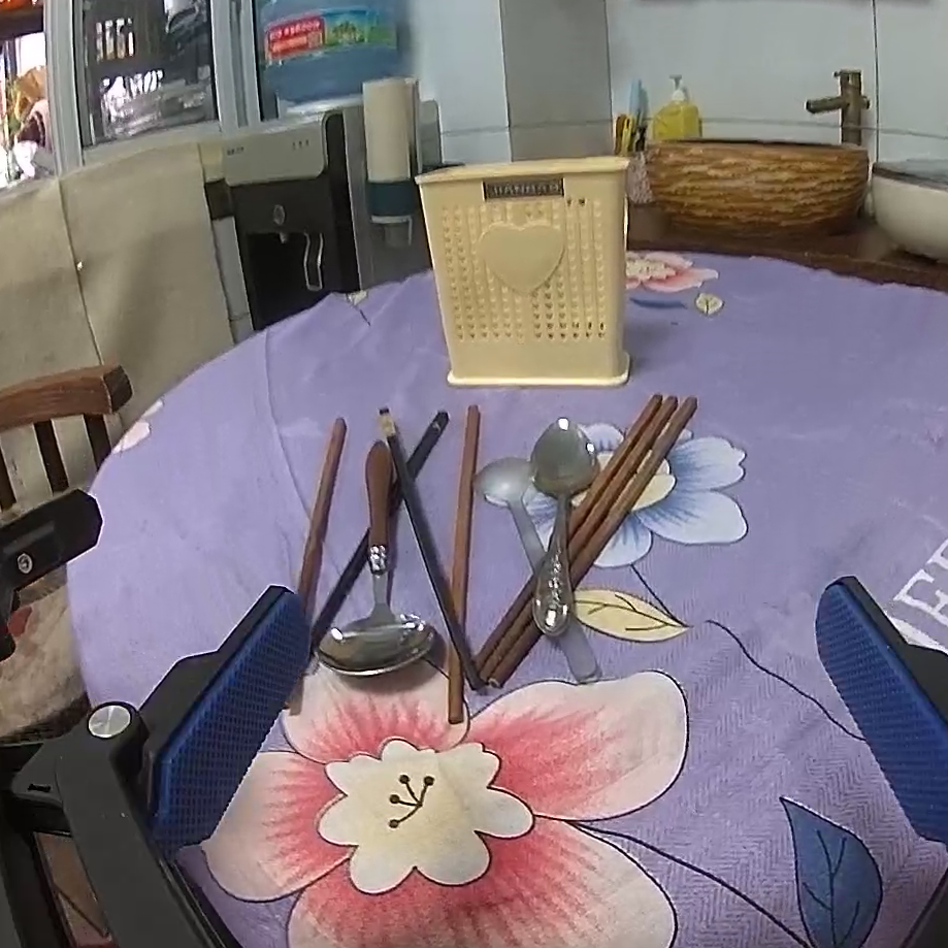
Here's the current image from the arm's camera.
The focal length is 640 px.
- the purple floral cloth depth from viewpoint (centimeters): 15
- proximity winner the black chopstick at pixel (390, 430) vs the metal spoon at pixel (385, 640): metal spoon
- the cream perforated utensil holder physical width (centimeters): 13
